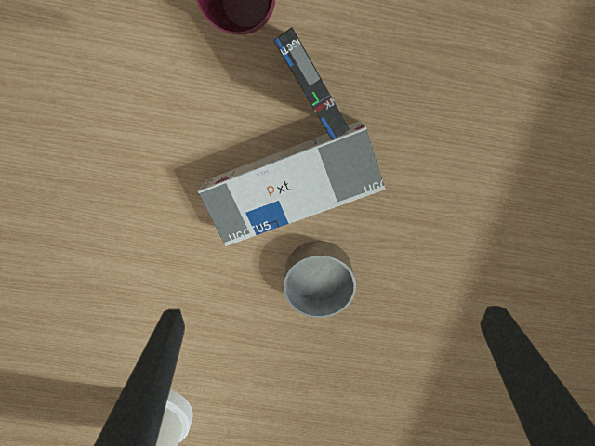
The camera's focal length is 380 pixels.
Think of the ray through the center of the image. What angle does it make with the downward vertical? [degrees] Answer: 23
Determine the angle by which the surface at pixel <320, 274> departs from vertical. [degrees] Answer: 90
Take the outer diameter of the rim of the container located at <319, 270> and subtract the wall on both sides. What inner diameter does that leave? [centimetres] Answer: 6.9
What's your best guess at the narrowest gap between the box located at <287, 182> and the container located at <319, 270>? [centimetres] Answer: 4.1
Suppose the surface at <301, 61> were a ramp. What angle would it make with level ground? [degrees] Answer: 0
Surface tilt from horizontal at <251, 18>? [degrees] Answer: 0
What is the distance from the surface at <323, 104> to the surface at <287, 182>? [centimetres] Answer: 10.1
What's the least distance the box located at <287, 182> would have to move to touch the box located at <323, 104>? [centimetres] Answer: 1.2
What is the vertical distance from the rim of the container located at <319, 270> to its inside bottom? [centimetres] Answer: 2.9
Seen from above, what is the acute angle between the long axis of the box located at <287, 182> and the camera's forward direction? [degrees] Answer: 68
